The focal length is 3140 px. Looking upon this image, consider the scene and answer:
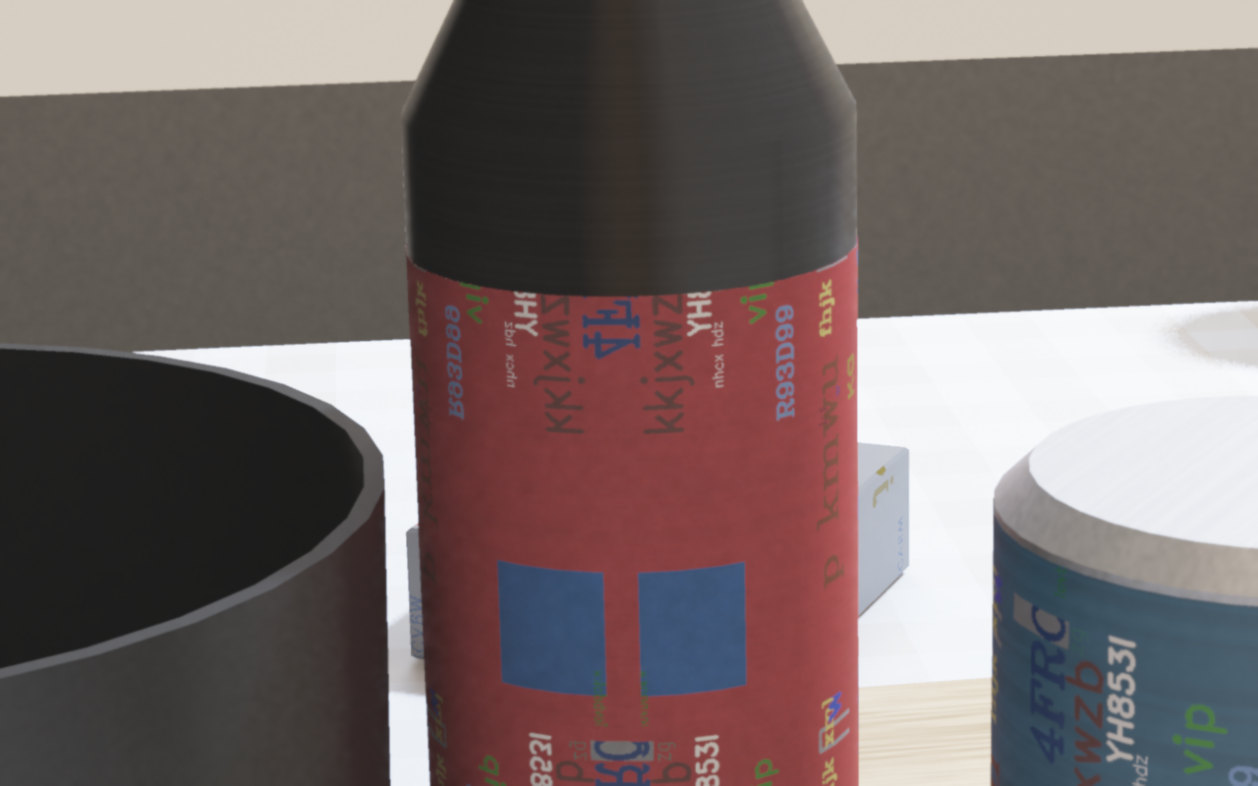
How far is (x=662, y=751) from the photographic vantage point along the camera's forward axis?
0.456 m

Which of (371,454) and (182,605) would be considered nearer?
(371,454)

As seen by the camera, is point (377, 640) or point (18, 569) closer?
point (377, 640)

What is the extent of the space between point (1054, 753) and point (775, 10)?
141 millimetres

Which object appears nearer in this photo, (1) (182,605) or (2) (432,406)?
(2) (432,406)

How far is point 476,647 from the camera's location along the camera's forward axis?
1.517ft

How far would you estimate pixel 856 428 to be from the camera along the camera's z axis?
0.471 metres

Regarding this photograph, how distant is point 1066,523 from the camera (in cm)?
34.0

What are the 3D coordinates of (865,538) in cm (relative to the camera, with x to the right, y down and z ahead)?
(5.0, 3.1, 66.0)

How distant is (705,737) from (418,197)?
89 millimetres

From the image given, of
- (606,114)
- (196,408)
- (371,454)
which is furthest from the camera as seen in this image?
(196,408)

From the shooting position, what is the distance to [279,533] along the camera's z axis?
501 mm

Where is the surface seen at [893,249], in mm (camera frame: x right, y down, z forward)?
(321, -175, 3809)

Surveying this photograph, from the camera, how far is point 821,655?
0.466m

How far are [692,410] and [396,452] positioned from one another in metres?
0.350

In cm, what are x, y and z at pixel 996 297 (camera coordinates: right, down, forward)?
(41.8, -10.9, 357.3)

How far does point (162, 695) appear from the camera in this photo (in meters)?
0.392

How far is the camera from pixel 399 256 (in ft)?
12.564

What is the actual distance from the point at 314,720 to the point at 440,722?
58 mm

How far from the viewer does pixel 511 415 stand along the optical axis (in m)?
0.447

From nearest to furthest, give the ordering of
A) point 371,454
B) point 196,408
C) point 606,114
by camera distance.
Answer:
point 606,114, point 371,454, point 196,408

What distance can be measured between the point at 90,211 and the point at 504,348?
3.740m

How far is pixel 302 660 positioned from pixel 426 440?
2.32 inches
